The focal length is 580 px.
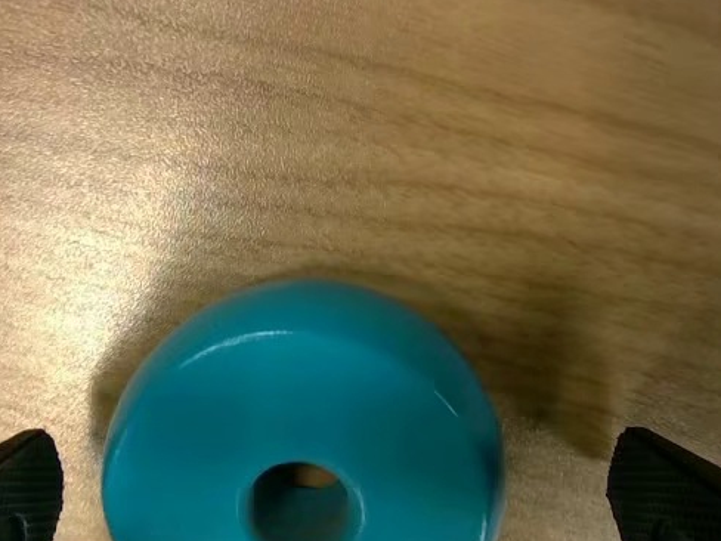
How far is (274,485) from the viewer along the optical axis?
96 millimetres

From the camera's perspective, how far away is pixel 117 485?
0.273 feet

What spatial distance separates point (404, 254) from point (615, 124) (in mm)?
37

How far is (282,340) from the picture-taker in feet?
0.253

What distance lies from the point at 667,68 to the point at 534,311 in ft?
0.136

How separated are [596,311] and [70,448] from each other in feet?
0.313

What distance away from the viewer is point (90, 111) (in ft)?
0.288

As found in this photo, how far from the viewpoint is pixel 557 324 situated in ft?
0.314

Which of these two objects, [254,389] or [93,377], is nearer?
[254,389]

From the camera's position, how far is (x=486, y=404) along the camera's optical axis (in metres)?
0.086

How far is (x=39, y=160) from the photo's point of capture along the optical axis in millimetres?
90

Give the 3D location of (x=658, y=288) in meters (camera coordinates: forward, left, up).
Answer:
(0.094, -0.048, -0.003)

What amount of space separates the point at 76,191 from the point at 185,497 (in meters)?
0.051

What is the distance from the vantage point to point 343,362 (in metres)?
0.078

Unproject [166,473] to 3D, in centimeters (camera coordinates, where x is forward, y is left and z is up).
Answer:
(8.2, 2.8, -2.9)

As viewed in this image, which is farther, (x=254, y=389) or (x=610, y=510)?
(x=610, y=510)

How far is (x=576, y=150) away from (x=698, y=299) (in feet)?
0.104

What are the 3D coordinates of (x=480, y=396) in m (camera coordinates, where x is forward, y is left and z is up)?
(0.085, -0.017, -0.018)

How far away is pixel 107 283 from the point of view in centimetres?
9.5

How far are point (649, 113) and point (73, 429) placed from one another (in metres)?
0.110
